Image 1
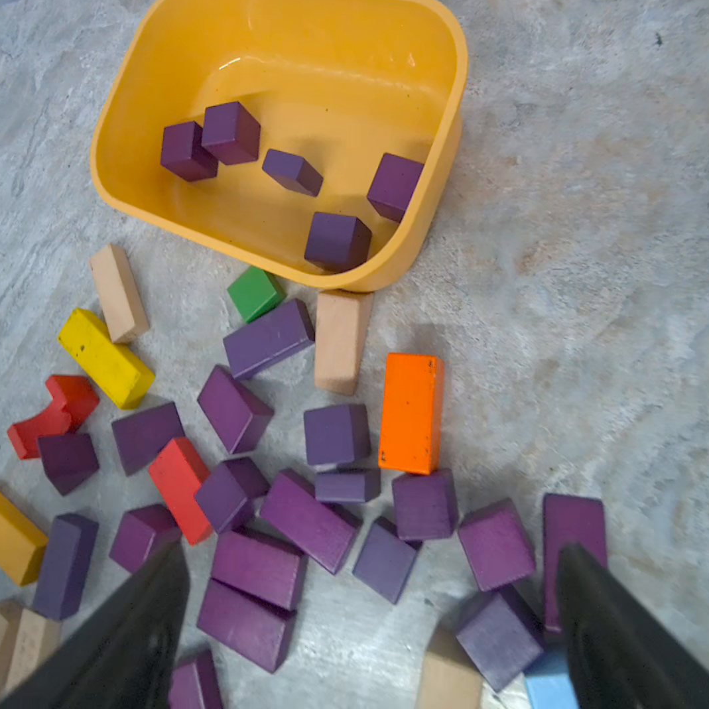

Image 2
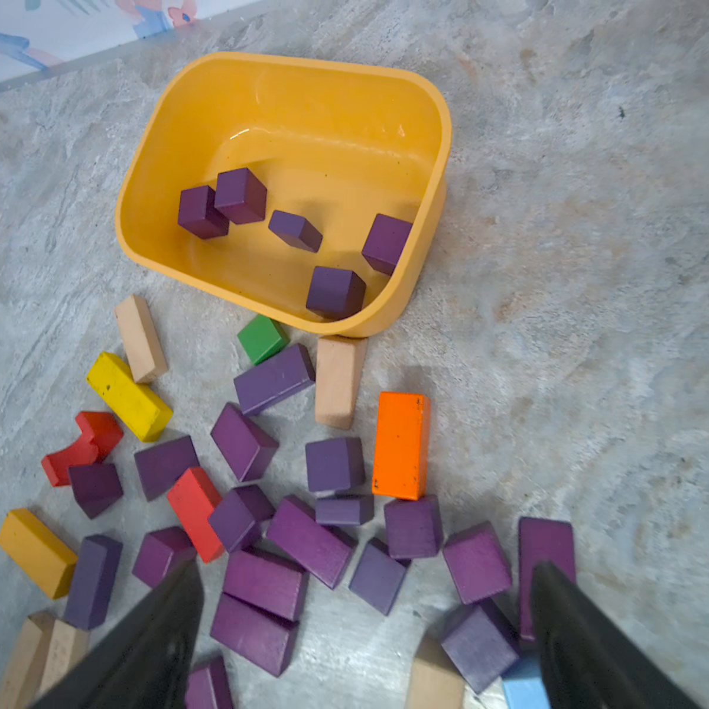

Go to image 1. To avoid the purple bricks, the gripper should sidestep right.
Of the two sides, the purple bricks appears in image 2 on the left.
